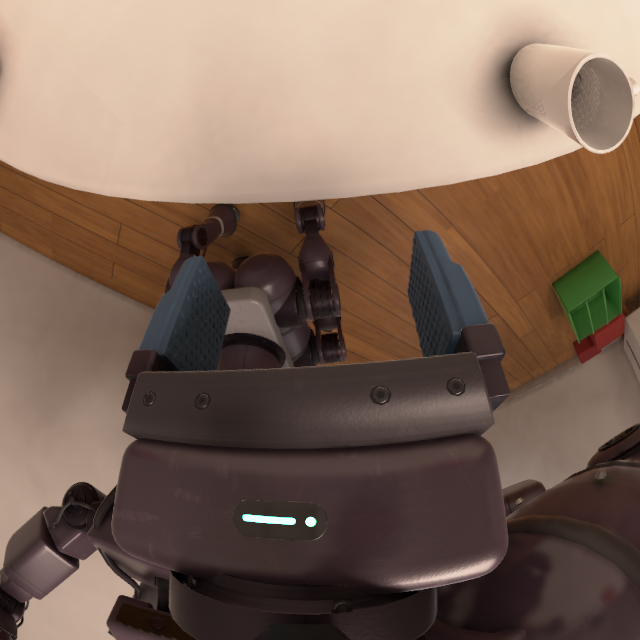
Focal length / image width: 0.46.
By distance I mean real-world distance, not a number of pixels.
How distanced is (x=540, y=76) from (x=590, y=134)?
6.7 cm

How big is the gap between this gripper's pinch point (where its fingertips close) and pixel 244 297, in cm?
50.2

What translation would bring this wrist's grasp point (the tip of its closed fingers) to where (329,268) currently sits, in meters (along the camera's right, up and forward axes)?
(0.028, 0.106, 0.579)

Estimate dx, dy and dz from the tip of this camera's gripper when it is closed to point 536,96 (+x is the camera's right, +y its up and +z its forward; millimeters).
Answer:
(164, 144, -4)

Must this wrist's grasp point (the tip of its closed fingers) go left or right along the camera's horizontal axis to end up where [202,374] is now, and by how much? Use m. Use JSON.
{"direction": "left", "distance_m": 0.027}

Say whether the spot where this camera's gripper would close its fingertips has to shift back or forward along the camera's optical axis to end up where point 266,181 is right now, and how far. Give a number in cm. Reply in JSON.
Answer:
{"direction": "forward", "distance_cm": 11.3}

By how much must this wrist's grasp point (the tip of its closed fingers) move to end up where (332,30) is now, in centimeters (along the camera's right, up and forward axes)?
(1.3, 19.0, 0.8)

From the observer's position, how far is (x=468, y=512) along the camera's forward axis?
42 millimetres

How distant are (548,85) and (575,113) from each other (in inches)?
3.08

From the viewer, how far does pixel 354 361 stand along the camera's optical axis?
6.360 feet

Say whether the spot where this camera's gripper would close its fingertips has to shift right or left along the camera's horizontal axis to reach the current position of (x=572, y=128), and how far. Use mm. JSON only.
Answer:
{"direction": "right", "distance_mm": 171}

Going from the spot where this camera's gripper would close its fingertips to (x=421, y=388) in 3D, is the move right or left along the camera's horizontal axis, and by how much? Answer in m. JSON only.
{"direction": "right", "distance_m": 0.027}

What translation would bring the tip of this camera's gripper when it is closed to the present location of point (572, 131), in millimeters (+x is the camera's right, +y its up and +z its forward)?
(174, 106, -17)

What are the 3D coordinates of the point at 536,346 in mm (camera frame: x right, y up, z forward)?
(1698, -208, 1841)

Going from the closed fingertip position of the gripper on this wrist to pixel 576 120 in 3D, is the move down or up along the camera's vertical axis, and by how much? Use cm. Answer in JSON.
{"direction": "up", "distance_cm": 15.0}

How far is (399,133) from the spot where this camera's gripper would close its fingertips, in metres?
0.170

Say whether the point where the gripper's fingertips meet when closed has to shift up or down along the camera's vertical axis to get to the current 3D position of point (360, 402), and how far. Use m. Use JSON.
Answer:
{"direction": "down", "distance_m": 0.039}

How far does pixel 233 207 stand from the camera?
3.399 ft

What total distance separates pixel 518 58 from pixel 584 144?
0.090 metres

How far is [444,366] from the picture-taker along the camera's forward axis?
6.4 cm
